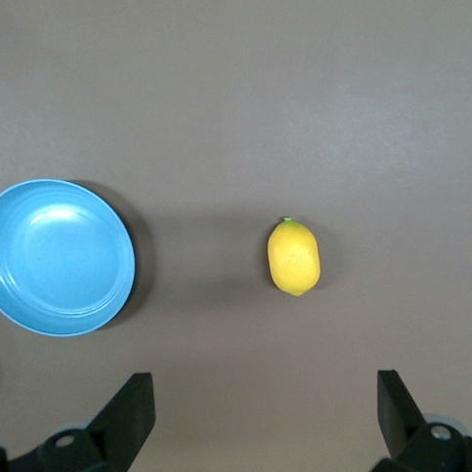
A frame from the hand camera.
Whats the length of the lemon
Reply in plain English. Answer: The longest side of the lemon is approximately 0.095 metres.
0.09 metres of clearance, enough for the lemon? Write 1 for yes and 0 for no. Answer: 1
Tell me the distance from the viewpoint to the blue plate. Reply in plain English. Answer: The range from the camera to the blue plate is 0.482 metres.
Tell me the distance between the blue plate located at x=54, y=251 and the lemon located at x=292, y=245. Reply in plain English. Answer: The estimated distance from the lemon located at x=292, y=245 to the blue plate located at x=54, y=251 is 0.308 metres.
